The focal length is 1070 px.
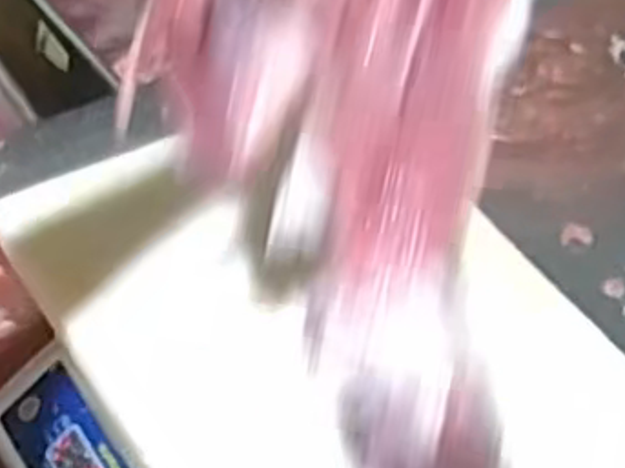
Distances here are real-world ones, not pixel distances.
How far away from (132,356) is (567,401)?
26.3cm

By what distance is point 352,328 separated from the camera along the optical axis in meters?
0.34

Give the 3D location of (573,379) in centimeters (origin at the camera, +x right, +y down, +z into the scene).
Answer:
(15.7, 9.0, 68.1)

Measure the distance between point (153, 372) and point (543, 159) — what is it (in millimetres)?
515

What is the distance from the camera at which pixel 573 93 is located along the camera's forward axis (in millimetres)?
1095

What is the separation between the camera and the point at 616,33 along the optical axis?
45.63 inches

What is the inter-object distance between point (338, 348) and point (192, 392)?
306mm

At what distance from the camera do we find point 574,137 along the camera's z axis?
1.05m

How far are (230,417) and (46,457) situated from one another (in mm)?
147

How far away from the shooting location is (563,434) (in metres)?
0.65

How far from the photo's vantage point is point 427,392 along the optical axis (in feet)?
1.06

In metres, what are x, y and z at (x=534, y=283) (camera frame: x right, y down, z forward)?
(0.141, 0.033, 0.718)

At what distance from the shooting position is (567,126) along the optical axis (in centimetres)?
106.1

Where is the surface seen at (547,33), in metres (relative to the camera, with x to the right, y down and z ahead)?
(0.229, -0.197, 1.134)

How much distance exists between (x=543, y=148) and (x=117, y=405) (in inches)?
21.73

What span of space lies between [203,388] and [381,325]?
0.32 m

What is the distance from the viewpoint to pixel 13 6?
142.2 cm

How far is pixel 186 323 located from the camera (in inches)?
25.56
